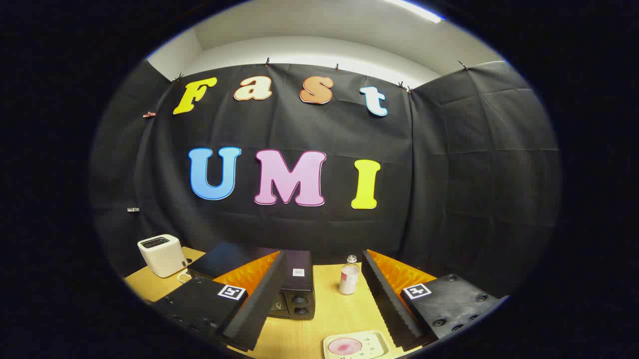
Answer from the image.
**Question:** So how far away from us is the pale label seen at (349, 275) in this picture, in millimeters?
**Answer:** 436

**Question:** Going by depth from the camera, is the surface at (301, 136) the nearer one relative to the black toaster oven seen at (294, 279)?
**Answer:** No

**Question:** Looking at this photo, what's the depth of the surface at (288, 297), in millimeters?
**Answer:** 266

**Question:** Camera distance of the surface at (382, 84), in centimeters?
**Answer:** 94.9

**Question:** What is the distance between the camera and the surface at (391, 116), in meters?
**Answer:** 0.946

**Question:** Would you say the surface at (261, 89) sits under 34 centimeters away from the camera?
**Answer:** No

